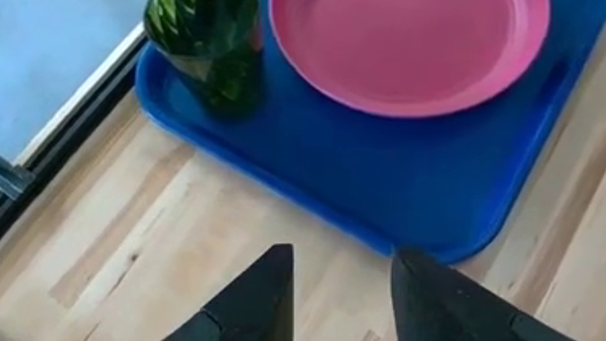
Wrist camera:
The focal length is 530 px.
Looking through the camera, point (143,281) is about 43.3 centimeters away.
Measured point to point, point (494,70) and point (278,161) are 20.9 centimeters apart.
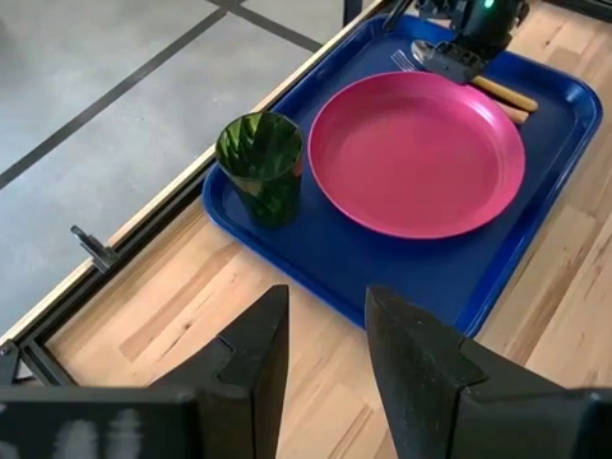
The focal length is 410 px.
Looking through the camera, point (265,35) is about 201.6 centimeters away.
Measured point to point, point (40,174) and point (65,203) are 22.0 centimeters apart.
